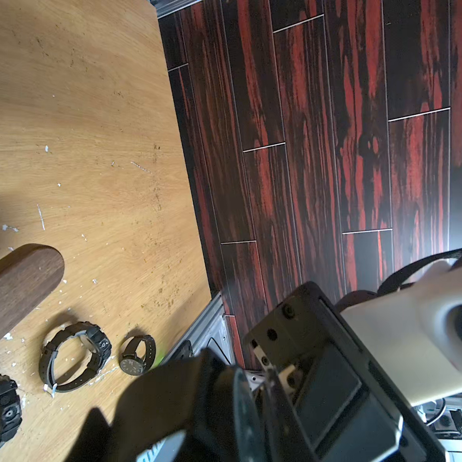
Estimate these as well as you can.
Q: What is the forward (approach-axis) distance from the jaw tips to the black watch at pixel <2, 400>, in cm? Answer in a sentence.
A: The black watch at pixel <2, 400> lies ahead of the gripper tips, along the gripper axis, by 8.8 centimeters.
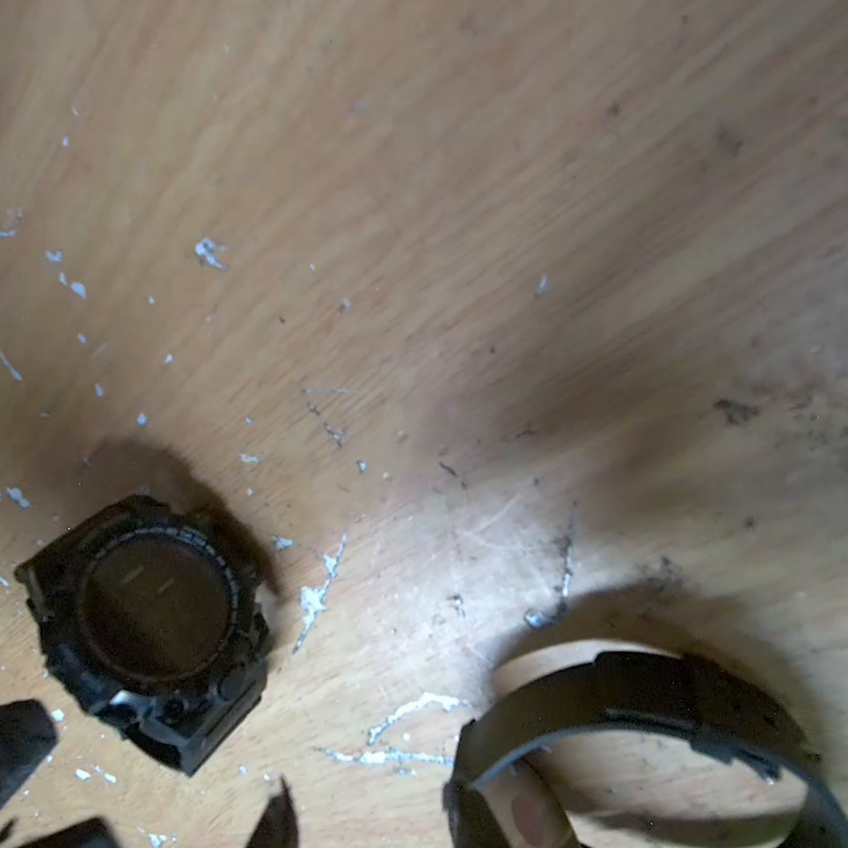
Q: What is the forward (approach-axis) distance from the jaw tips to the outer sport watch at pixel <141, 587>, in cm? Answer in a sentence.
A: The outer sport watch at pixel <141, 587> lies ahead of the gripper tips, along the gripper axis, by 5.6 centimeters.
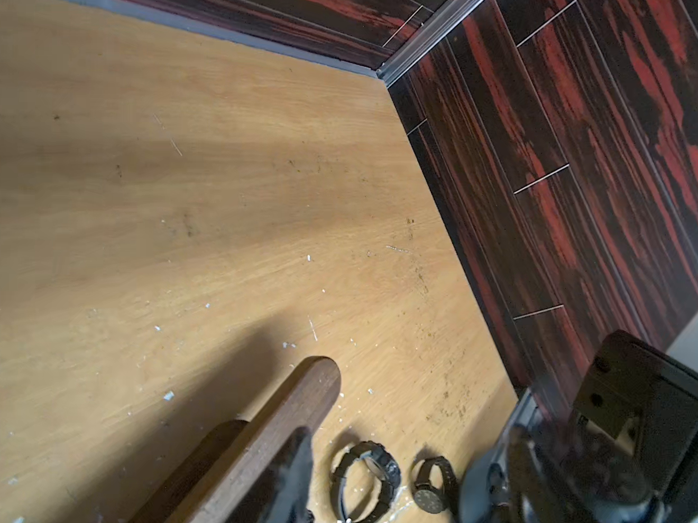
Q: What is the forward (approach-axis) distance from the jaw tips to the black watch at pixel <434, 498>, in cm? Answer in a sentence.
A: The black watch at pixel <434, 498> lies ahead of the gripper tips, along the gripper axis, by 20.1 centimeters.
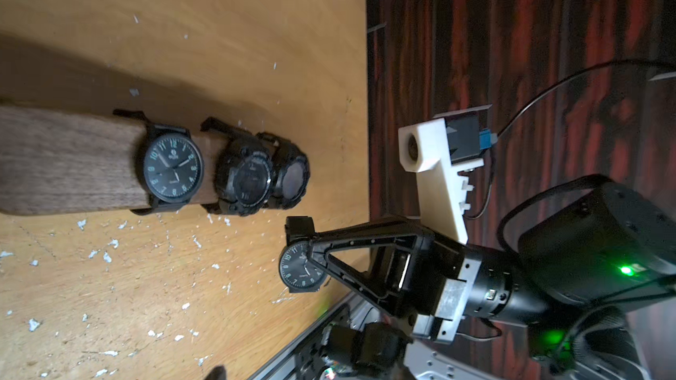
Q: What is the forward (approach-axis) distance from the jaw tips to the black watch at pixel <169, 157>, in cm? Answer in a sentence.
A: The black watch at pixel <169, 157> lies ahead of the gripper tips, along the gripper axis, by 10.1 centimeters.
